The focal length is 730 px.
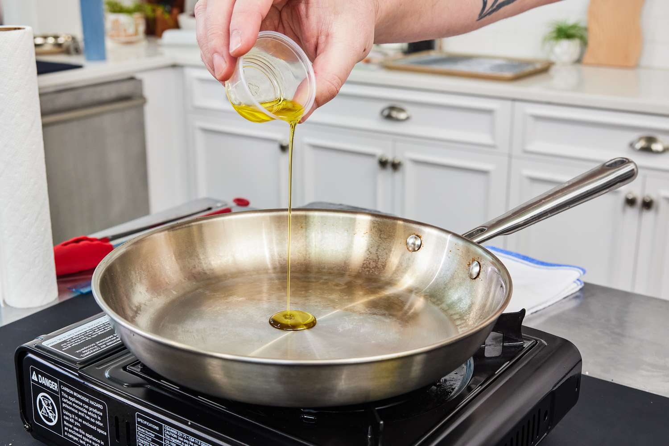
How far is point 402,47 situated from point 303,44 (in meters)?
1.72

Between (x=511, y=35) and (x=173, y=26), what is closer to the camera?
(x=511, y=35)

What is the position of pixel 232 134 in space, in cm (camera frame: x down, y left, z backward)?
(-32, 37, -266)

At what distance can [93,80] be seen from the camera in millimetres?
2363

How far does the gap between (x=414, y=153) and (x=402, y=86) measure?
0.67 ft

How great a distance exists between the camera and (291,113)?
32.4 inches

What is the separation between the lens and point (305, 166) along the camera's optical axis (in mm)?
2494

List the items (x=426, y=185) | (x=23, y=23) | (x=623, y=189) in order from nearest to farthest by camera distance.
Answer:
(x=623, y=189) → (x=426, y=185) → (x=23, y=23)

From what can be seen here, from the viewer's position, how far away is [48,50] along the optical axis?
2.66 meters

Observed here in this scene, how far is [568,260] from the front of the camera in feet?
6.88

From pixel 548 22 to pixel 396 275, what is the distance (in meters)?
1.97

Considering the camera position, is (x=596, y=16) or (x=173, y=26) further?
(x=173, y=26)

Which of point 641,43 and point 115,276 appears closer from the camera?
point 115,276

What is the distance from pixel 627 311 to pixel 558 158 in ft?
3.62

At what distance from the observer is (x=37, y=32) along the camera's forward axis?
9.34ft

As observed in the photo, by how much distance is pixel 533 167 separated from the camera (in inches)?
80.6

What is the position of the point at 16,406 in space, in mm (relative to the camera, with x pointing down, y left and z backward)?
(181, 314, -724)

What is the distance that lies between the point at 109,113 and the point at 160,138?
12.5 inches

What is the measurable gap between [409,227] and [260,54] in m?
0.25

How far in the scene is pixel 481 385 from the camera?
633mm

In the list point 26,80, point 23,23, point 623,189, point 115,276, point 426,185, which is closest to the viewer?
point 115,276

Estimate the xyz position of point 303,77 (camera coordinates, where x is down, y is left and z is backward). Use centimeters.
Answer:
(-16, 3, -82)

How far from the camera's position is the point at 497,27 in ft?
8.64
